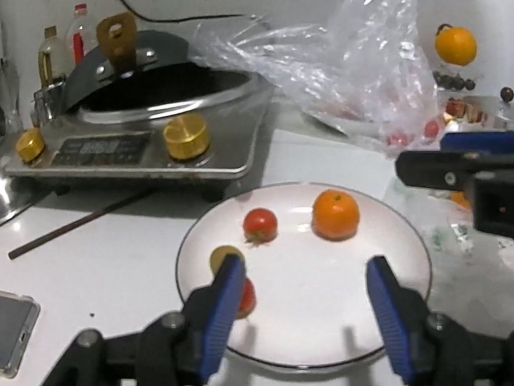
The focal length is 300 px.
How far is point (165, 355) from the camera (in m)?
0.06
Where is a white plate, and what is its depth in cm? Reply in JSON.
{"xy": [304, 337], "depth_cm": 17.1}
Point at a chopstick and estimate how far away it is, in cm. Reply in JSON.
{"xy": [78, 223], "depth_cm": 25.6}
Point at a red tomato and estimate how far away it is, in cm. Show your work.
Pixel: (259, 225)
Opposite edges: (259, 207), (259, 244)
Size in the image = 244 − 207 = 37 px
Real size ≈ 3.0 cm
Distance from the camera = focal length × real size ÷ size in the image = 300 × 3.0 ÷ 37 = 24.3 cm
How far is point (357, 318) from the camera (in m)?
0.18
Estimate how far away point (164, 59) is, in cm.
38.7
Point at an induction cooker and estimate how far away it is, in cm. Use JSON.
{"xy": [142, 145], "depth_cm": 25.8}
